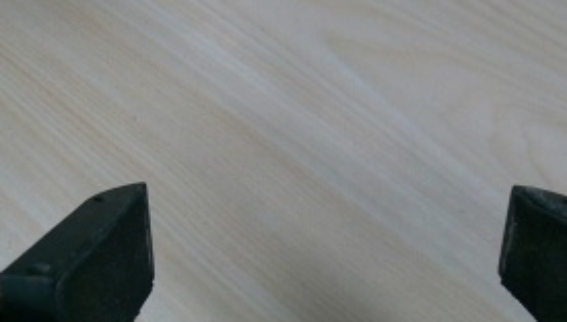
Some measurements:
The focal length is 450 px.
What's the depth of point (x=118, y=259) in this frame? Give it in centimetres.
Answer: 8.1 cm.
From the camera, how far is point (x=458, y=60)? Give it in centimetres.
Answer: 18.7 cm.
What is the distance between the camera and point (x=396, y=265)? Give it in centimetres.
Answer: 15.8 cm.
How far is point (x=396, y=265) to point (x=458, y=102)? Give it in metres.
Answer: 0.071 m.
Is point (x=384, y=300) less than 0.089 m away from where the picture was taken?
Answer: No.
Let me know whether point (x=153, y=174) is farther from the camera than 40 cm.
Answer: No.
